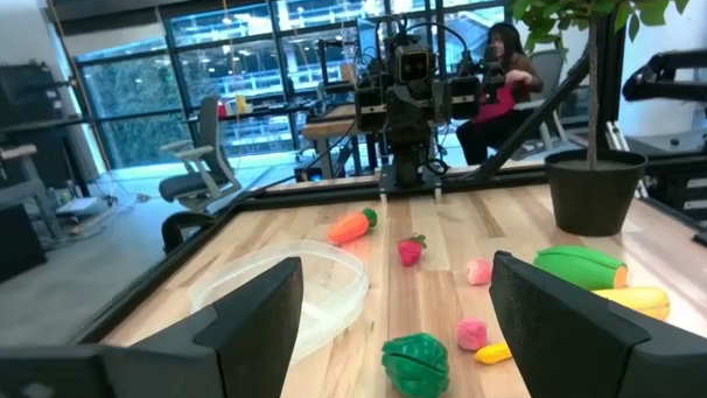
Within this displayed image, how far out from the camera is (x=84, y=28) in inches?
175.90

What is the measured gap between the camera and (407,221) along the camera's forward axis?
64.4cm

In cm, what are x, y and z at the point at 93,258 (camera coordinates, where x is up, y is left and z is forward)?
(-44.9, 195.8, 284.6)

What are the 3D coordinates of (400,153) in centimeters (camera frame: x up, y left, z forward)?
(8.9, -9.3, 74.1)

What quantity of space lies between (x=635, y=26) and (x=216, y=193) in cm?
274.1

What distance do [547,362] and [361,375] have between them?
27.4 cm

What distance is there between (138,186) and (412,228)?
4650mm

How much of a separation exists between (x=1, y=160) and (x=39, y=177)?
0.386 metres

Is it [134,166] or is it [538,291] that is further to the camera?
[134,166]

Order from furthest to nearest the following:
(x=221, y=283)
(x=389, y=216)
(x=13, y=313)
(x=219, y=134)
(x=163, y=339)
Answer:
(x=219, y=134)
(x=13, y=313)
(x=389, y=216)
(x=221, y=283)
(x=163, y=339)

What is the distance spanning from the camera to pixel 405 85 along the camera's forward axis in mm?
562

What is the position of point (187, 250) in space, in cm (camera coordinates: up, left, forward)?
(-8.3, 27.0, 61.4)

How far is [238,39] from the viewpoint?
4.404 m

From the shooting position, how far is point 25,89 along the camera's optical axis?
11.764ft

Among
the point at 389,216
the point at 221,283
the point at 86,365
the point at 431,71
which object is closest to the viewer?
the point at 86,365

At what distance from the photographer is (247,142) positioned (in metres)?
4.639

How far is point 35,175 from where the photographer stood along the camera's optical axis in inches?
126.28

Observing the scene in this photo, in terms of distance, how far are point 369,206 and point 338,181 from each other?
0.168 metres

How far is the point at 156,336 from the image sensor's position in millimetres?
63

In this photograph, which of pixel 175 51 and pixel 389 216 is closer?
pixel 389 216

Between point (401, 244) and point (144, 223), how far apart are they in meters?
3.600

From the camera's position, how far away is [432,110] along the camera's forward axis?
22.41 inches

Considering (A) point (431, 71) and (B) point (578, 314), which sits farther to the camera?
(A) point (431, 71)
